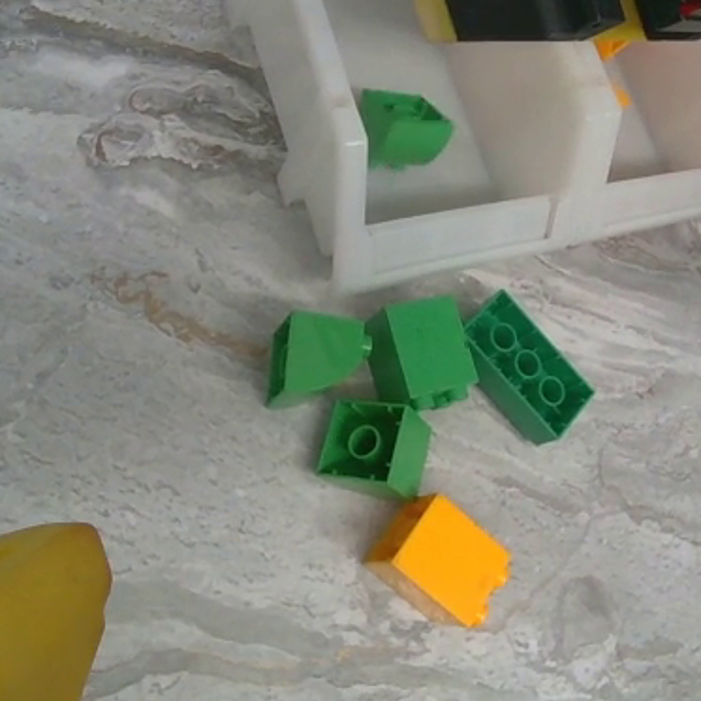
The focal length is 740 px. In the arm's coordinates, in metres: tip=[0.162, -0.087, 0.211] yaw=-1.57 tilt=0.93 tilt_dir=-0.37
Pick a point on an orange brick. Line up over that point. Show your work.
Orange brick: at (436, 557)
Where the gripper would land: (222, 582)
Offset right in the picture ≈ 0.071 m
Offset up in the picture ≈ 0.009 m
Picture right, in the arm's axes = (cos(yaw), sin(yaw)) = (cos(-1.57), sin(-1.57)) = (0.001, -1.000)
Picture up, in the arm's axes = (-sin(yaw), cos(yaw)) = (1.000, 0.001)
Move = offset right · picture right + offset up · picture up = 0.071 · (0.001, -1.000) + 0.009 · (1.000, 0.001) = (0.009, -0.071) m
Target = tip + move = (0.162, -0.087) + (0.009, -0.071) = (0.171, -0.158) m
Distance to move = √(0.009² + (-0.071)²) = 0.072 m
Lined up before the move (within 0.02 m)? 0.072 ≥ 0.02, so no
